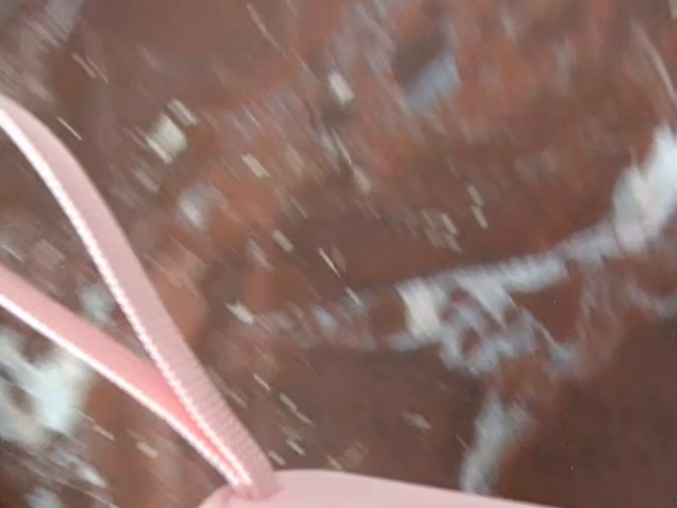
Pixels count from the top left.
Depth to pixel [282, 456], please. Give it in centimetres.
Answer: 17.1
Depth to pixel [629, 364], please. Give it in centimetres.
Answer: 15.1
Depth to pixel [20, 492], please. Give it in centimetres.
Answer: 19.3
Depth to pixel [559, 285], please. Give it in centimetres.
Answer: 16.1
Depth to pixel [149, 231], please. Give it in centimetres.
Answer: 20.1
Depth to pixel [126, 205], please. Give it in centimetres.
Answer: 20.5
